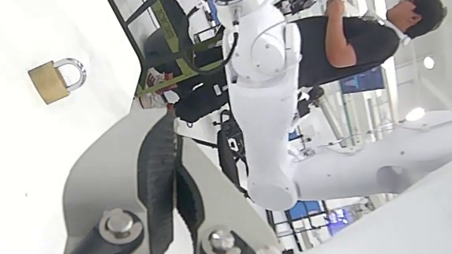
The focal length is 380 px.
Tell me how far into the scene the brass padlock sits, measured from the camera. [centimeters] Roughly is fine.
43
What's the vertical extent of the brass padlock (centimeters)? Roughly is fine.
3
